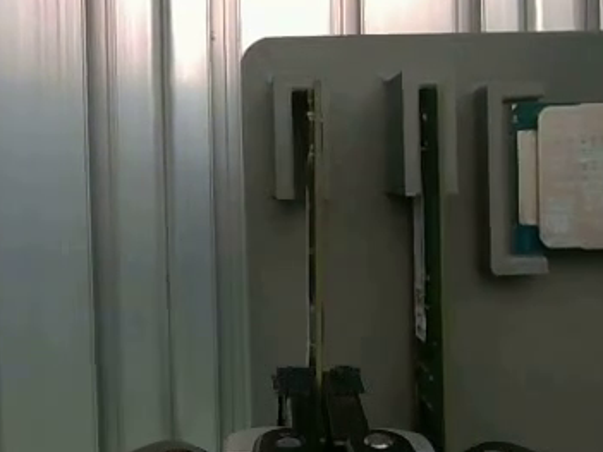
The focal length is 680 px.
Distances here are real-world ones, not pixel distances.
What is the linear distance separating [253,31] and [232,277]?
80 mm

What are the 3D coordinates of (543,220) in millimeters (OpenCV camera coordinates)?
(72, -2, 204)

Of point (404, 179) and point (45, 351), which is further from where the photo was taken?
point (45, 351)

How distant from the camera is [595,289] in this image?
0.220m

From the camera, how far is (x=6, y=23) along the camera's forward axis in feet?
0.686

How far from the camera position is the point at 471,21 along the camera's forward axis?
21.9cm

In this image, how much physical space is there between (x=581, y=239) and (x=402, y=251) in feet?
0.174

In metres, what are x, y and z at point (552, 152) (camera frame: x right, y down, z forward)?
(0.074, -0.022, 0.202)

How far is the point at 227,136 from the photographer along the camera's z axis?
0.217 meters

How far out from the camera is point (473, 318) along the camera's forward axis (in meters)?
0.217

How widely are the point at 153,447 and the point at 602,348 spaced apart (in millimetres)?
166

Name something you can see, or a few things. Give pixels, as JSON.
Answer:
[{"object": "thin ram", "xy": [316, 239]}]

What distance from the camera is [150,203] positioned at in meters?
0.217

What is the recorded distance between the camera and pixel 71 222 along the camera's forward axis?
21.6 cm

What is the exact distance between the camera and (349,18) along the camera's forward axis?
8.51 inches

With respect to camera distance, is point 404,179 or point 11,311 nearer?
point 404,179
